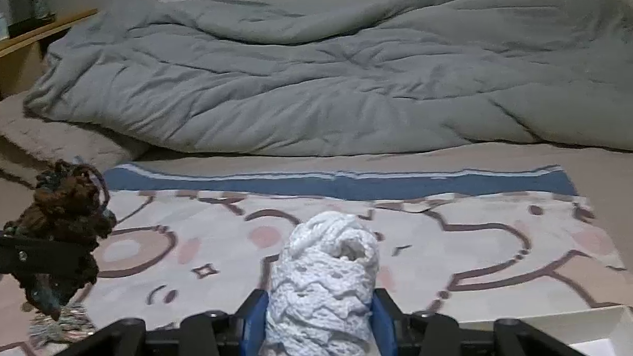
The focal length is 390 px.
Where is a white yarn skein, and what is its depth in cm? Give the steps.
Location: (318, 332)
Opposite edges: (269, 300), (369, 312)
Apparent size = √((369 - 269)² + (312 - 300)²) = 101 px
Real size ≈ 3.5 cm
Distance = focal length × real size / apparent size = 390 × 3.5 / 101 = 13.5 cm
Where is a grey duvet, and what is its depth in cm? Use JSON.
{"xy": [428, 71], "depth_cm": 74.1}
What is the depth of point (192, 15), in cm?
89.8
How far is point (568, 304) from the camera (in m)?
0.369
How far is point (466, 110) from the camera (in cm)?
70.8
